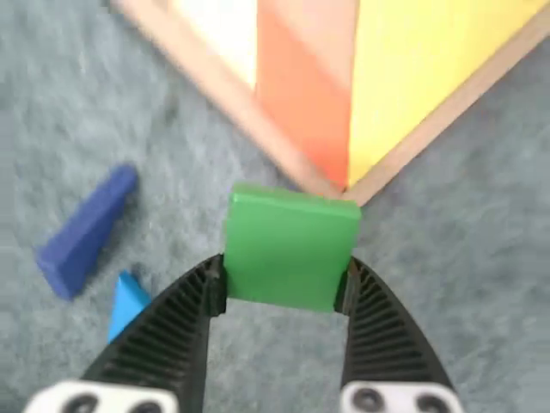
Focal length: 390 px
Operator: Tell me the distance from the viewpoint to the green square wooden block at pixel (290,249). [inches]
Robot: 4.6 inches
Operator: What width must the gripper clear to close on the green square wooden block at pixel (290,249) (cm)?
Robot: 3.8 centimeters
